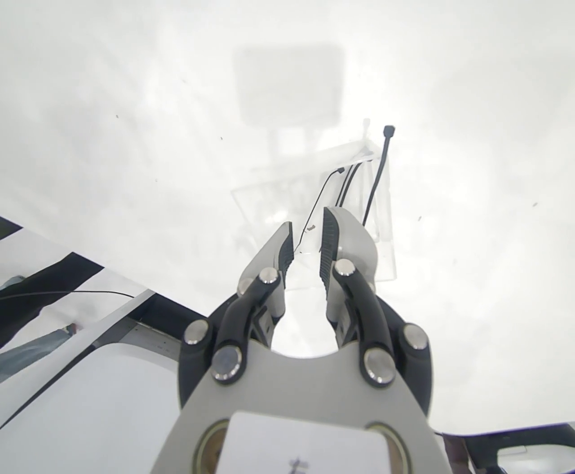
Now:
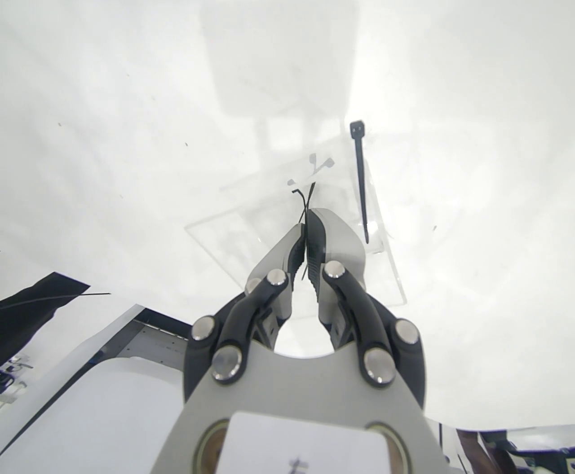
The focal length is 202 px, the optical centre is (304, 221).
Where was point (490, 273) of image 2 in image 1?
[466, 261]
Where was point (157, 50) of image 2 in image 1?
[211, 65]
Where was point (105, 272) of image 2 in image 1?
[123, 253]
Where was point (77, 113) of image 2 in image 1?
[134, 108]
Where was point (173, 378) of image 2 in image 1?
[171, 366]
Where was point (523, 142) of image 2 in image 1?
[484, 149]
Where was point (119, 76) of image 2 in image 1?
[176, 82]
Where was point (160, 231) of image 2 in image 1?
[184, 214]
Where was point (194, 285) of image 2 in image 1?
[205, 268]
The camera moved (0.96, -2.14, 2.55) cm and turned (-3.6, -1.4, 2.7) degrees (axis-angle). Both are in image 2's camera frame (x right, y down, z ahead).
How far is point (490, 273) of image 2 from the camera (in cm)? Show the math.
Match in image 1: (466, 261)
Lens distortion: small
With the camera's turn undone = (466, 261) rotated by (3.6, 1.4, -2.7) degrees = (474, 241)
Shift in y = 241 - 273 = -32 px
Pixels from centre = 241 - 221 = 20 px
Depth = (focal length * move down - pixels from centre * move ahead) / shift = (202 * (-2.14) - 20 * 2.55) / (-32) = (-432.28 - 51) / (-32) = -483.28 / (-32) = 15.1 cm
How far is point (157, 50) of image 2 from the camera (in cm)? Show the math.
Match in image 1: (211, 65)
Lens distortion: small
With the camera's turn undone = (211, 65) rotated by (3.6, 1.4, -2.7) degrees = (204, 50)
Shift in x = 204 - 157 = 47 px
Pixels from centre = 204 - 304 = -100 px
Depth = (focal length * move right - pixels from centre * move ahead) / shift = (202 * 0.96 - (-100) * 2.55) / 47 = (193.92 - (-255)) / 47 = 448.92 / 47 = 9.6 cm
